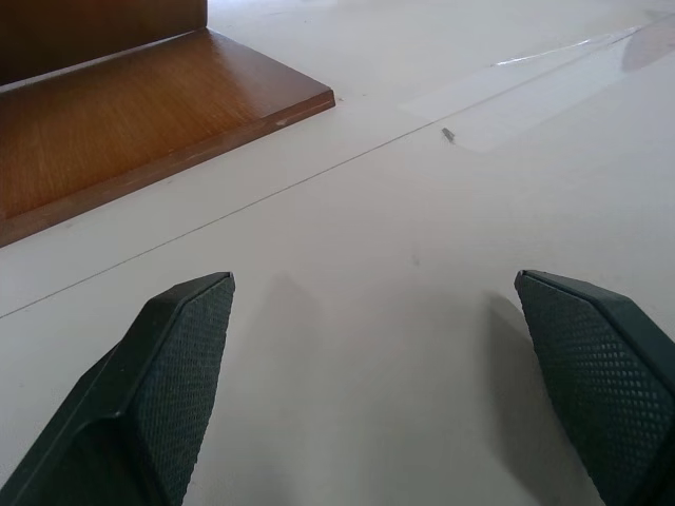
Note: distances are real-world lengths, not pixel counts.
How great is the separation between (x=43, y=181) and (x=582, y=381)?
0.650 ft

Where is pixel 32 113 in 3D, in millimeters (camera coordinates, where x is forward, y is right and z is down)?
(218, -162, -75)

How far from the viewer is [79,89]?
236mm

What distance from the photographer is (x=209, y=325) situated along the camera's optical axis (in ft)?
0.277

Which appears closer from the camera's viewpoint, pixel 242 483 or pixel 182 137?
pixel 242 483

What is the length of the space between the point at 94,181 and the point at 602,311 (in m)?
0.176

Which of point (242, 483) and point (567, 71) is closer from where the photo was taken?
point (242, 483)

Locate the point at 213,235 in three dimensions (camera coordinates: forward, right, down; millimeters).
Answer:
(147, -44, -7)

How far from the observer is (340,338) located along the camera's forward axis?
108mm

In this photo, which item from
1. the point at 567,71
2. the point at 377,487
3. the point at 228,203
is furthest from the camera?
the point at 567,71

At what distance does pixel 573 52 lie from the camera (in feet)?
0.735

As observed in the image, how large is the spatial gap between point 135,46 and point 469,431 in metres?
0.278

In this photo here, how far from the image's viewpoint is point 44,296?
13.6 centimetres

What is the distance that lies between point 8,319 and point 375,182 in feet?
0.431

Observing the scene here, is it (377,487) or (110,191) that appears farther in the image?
(110,191)

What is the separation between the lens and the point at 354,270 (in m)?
0.125

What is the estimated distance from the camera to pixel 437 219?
13.6cm

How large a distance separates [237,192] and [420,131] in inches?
3.27

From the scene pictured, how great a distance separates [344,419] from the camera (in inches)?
3.64

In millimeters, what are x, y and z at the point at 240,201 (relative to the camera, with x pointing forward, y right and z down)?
(160, -37, -21)

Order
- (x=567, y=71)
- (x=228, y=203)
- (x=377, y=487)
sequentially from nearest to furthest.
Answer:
(x=377, y=487) < (x=228, y=203) < (x=567, y=71)

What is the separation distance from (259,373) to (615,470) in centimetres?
7.4

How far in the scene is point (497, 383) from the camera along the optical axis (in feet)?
0.307
